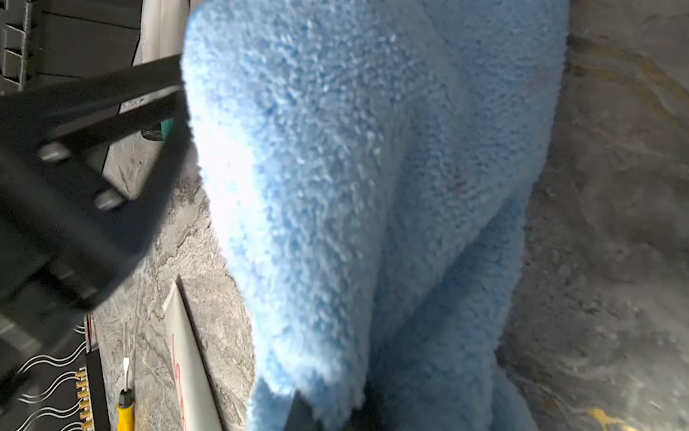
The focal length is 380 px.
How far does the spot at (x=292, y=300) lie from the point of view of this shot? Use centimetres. 7.9 cm.
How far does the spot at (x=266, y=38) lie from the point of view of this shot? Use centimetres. 7.6 cm.
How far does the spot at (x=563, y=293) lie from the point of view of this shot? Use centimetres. 13.7 cm.
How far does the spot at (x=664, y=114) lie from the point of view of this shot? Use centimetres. 11.1 cm.
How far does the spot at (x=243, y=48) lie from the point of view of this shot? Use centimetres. 7.7 cm.
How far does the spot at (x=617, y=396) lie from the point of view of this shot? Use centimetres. 13.1 cm.
